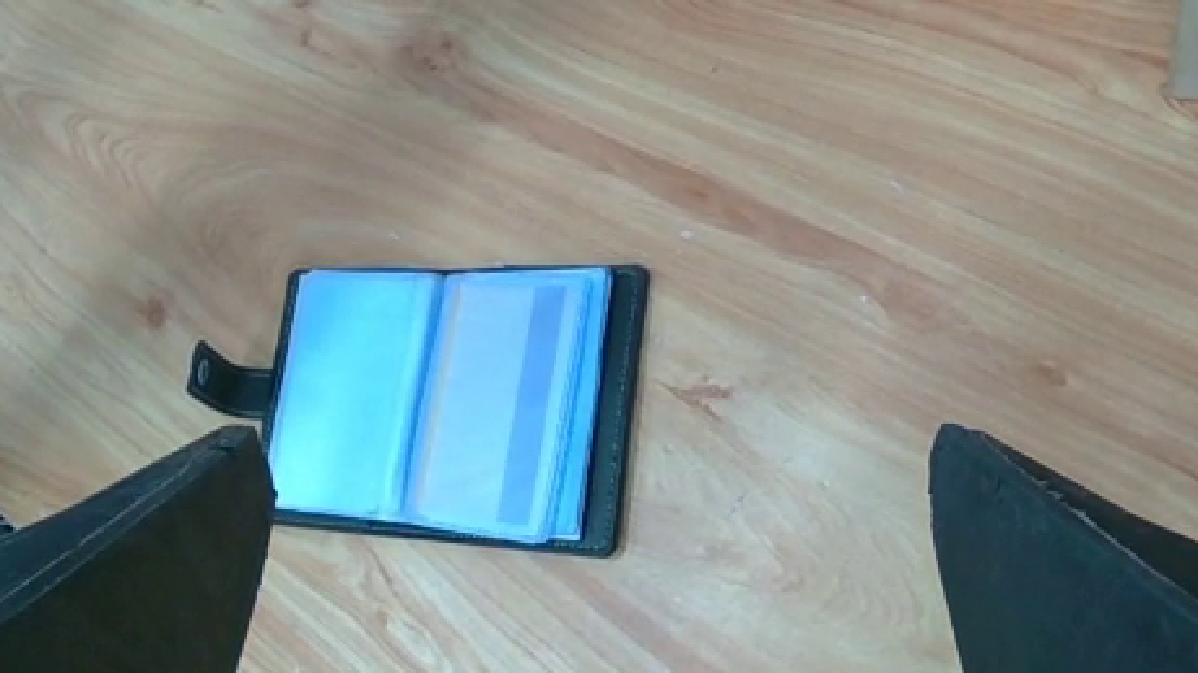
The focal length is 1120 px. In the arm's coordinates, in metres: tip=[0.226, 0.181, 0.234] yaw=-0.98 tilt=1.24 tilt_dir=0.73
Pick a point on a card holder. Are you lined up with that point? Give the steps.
Card holder: pixel (237, 391)
Spot straight below the gripper: (860, 596)
Error right in the picture ≈ -0.242 m
Error up in the picture ≈ 0.089 m
Picture right, in the arm's axes = (cos(yaw), sin(yaw)) = (cos(-0.98), sin(-0.98)) = (0.557, -0.830)
Picture up, in the arm's axes = (-sin(yaw), cos(yaw)) = (0.830, 0.557)
Move = error right × picture right + error up × picture up = -0.242 × (0.557, -0.830) + 0.089 × (0.830, 0.557) = (-0.061, 0.250) m
New position = tip + move = (0.226, 0.181) + (-0.061, 0.250) = (0.165, 0.431) m
Length of the move = √((-0.061)² + 0.250²) = 0.257 m
Lined up (within 0.02 m)? 0.257 ≥ 0.02, so no
